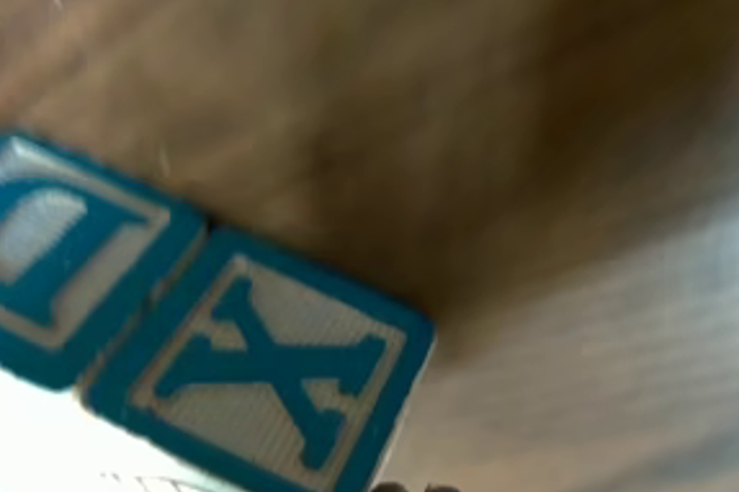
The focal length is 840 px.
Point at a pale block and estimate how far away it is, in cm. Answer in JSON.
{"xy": [253, 385], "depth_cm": 8.8}
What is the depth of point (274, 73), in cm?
8.6
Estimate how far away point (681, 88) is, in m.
0.07
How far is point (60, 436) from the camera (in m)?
0.09
